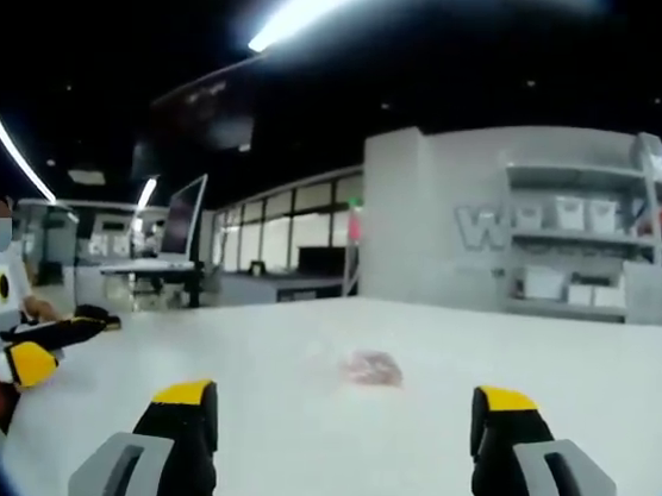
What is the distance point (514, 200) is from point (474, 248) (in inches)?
26.65

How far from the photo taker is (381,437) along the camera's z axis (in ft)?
0.57

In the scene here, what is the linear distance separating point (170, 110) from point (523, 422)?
1.05 m

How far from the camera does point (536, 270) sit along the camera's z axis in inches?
62.77

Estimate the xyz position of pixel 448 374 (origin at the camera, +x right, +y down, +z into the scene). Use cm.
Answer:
(17.4, 18.4, 31.1)

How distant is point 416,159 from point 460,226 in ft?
2.94

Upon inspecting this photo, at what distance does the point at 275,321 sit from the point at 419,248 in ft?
7.39

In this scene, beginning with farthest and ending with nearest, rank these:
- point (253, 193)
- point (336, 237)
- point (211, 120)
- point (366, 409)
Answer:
1. point (253, 193)
2. point (336, 237)
3. point (211, 120)
4. point (366, 409)

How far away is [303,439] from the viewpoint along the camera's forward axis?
6.65 inches

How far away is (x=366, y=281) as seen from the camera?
2.89 meters

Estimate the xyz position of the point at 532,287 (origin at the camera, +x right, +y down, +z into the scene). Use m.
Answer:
(1.692, 0.284, 1.608)

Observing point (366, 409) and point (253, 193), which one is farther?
point (253, 193)

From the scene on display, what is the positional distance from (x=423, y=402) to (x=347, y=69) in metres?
2.92

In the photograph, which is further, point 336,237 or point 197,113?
point 336,237

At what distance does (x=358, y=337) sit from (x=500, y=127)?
9.763 feet

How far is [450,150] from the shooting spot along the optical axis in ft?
8.38

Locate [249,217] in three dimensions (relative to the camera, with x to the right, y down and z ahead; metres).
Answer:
(-1.802, -0.708, 5.389)

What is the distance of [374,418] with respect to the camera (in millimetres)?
207

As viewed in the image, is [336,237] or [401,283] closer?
[401,283]

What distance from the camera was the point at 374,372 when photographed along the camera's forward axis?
0.957 ft

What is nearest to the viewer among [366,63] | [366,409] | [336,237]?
[366,409]

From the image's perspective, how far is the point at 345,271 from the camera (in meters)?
2.94

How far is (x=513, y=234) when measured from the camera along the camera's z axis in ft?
5.29
